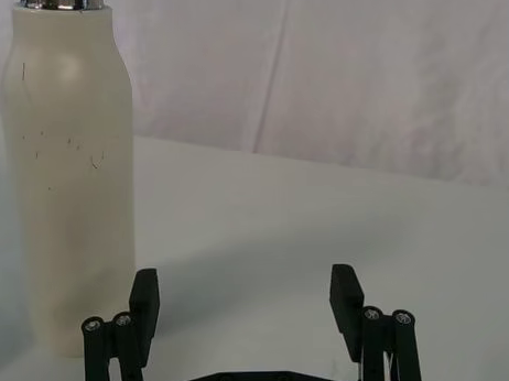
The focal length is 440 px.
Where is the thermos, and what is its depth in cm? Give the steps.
Position in the image: (68, 155)
Opposite edges: (8, 157), (132, 152)
Apparent size = sqrt((132 - 8)^2 + (157 - 152)^2) = 124 px
Actual size: about 6.2 cm
Depth = focal length * actual size / apparent size = 440 * 6.2 / 124 = 22.0 cm
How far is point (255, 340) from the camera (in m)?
0.282
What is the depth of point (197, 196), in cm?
45.8
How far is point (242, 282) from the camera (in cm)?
33.5
